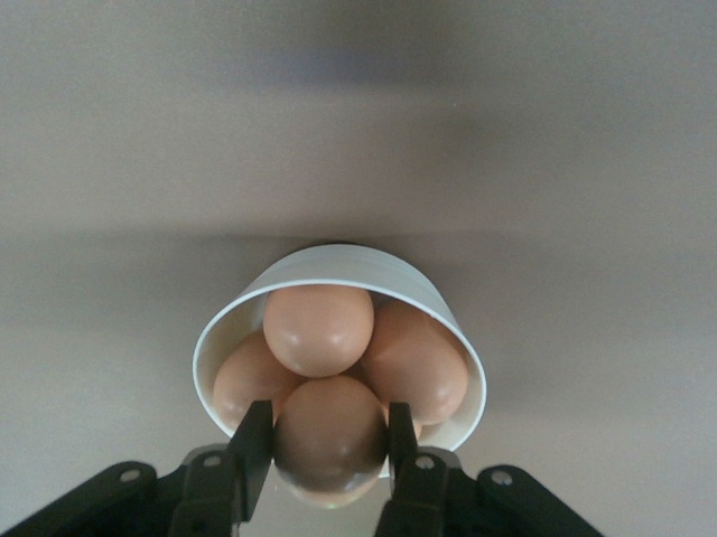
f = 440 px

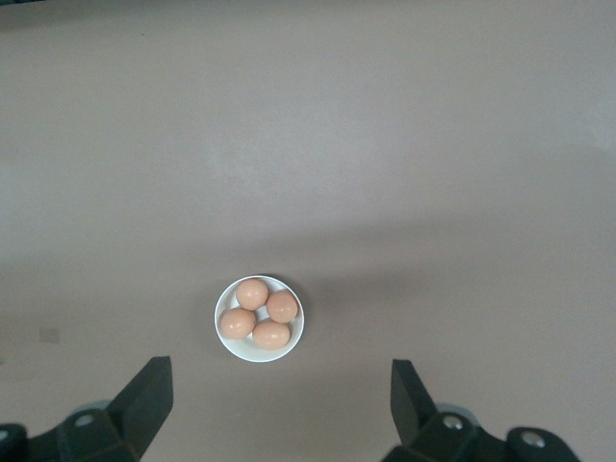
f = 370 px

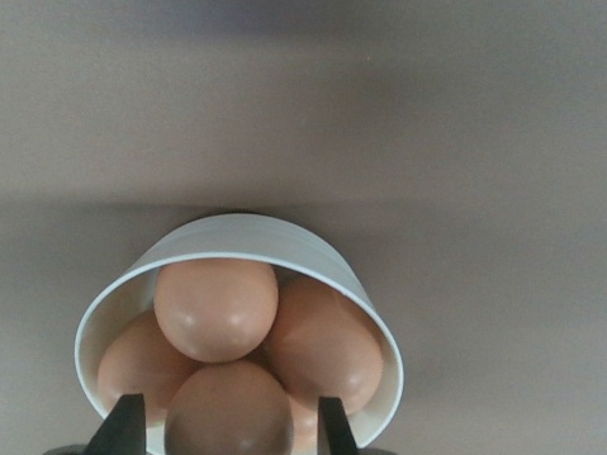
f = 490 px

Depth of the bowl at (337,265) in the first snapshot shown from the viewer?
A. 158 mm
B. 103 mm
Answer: A
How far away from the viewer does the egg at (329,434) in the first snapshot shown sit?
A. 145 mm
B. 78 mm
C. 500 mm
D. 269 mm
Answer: A
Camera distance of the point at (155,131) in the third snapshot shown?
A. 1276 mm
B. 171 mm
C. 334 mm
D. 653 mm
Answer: B
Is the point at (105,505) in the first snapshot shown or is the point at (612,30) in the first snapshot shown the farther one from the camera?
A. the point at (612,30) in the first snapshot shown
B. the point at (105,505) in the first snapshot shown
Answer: A
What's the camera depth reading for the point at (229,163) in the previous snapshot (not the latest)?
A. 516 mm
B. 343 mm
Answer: A
